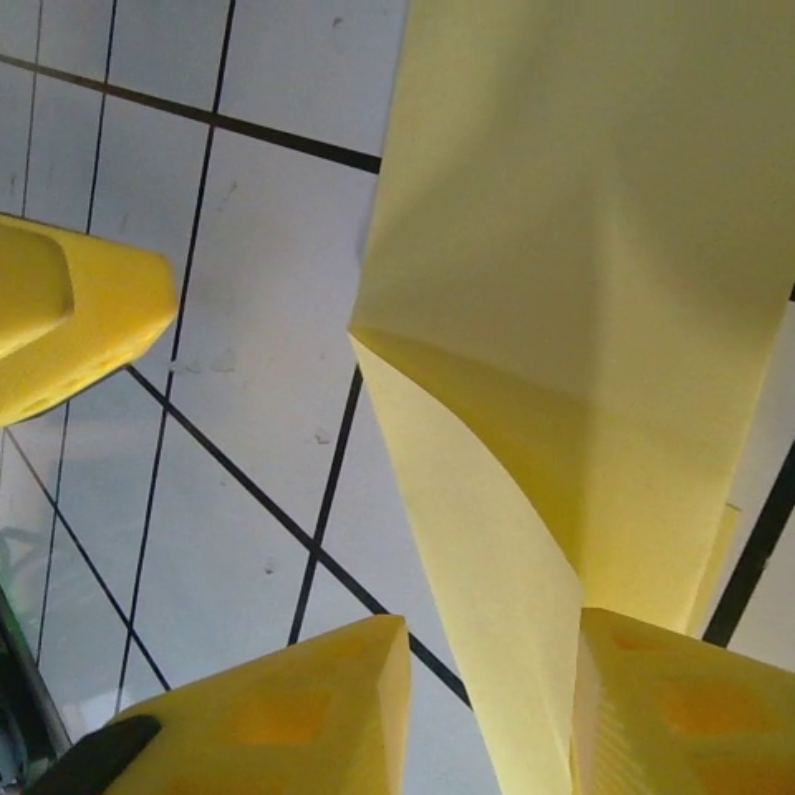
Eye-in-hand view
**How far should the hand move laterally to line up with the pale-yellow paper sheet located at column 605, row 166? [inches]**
right 0.9 inches

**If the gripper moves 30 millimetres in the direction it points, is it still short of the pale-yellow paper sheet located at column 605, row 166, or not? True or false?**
true

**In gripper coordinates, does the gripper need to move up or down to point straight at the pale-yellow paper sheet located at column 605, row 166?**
up

